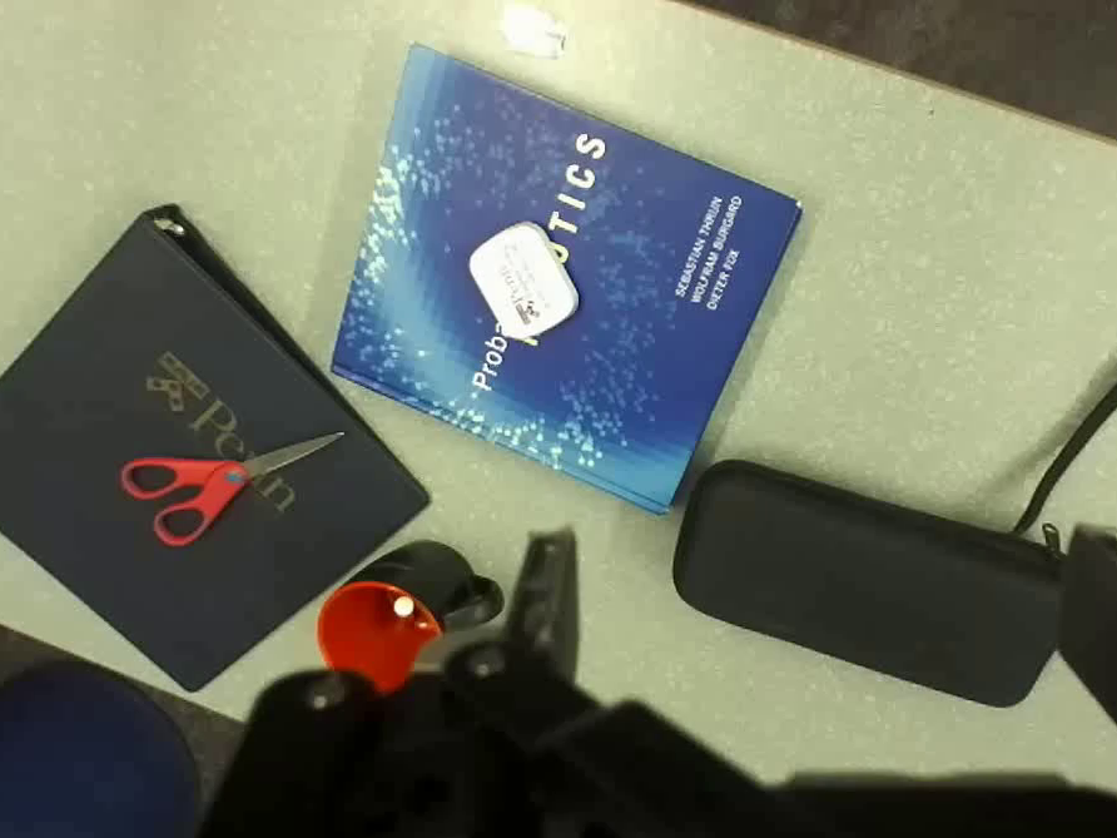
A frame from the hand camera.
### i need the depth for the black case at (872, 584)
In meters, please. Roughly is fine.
0.55 meters

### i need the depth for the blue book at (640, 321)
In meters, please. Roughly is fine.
0.54 meters

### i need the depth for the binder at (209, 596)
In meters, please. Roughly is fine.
0.70 meters

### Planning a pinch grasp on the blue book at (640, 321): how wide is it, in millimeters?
236 millimeters

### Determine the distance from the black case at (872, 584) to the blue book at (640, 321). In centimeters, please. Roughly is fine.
21 centimeters

